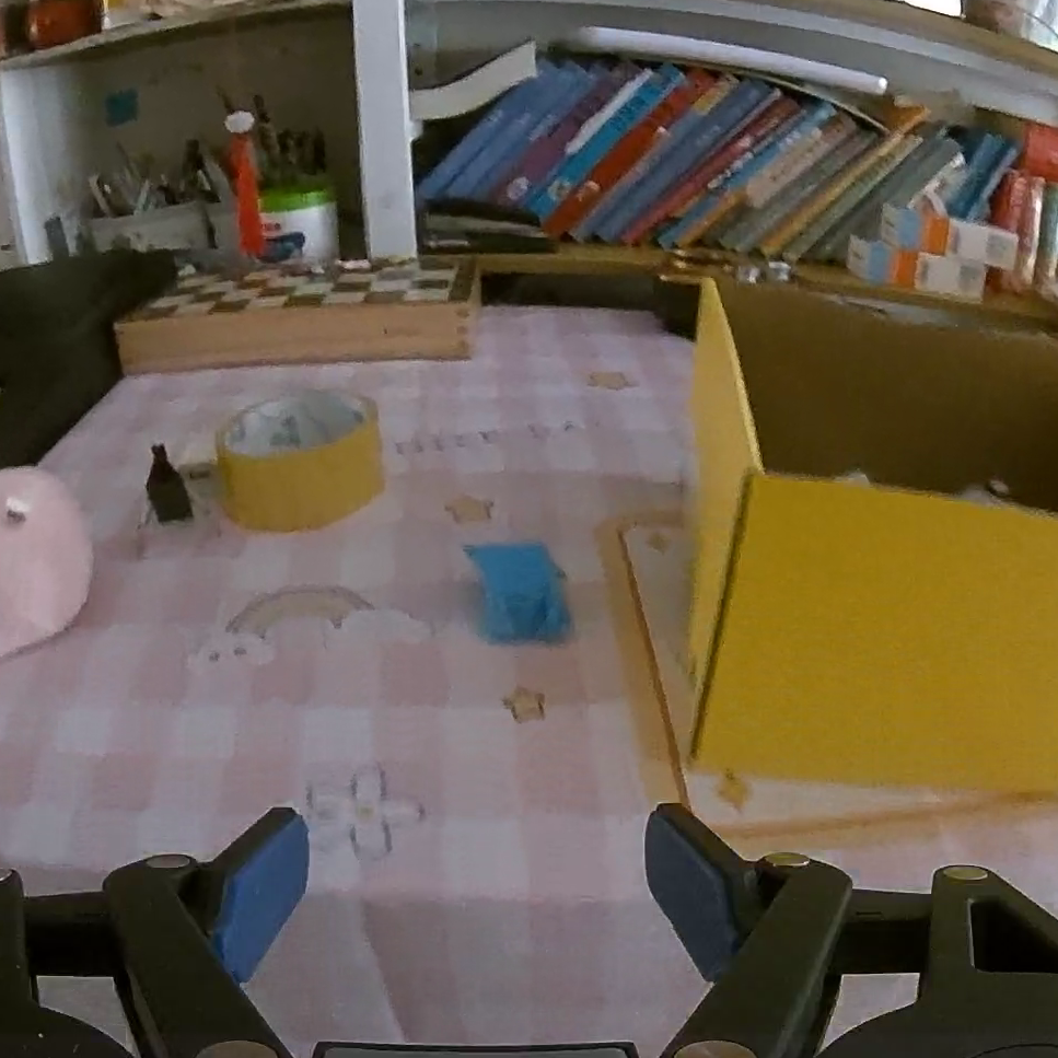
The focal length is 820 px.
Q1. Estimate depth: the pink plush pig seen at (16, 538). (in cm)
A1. 30.5 cm

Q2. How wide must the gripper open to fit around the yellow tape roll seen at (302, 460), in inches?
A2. 3.3 in

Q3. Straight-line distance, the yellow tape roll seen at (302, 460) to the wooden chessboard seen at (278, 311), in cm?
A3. 25.3 cm

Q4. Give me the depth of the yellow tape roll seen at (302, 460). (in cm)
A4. 39.3 cm

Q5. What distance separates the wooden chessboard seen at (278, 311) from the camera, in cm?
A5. 57.9 cm

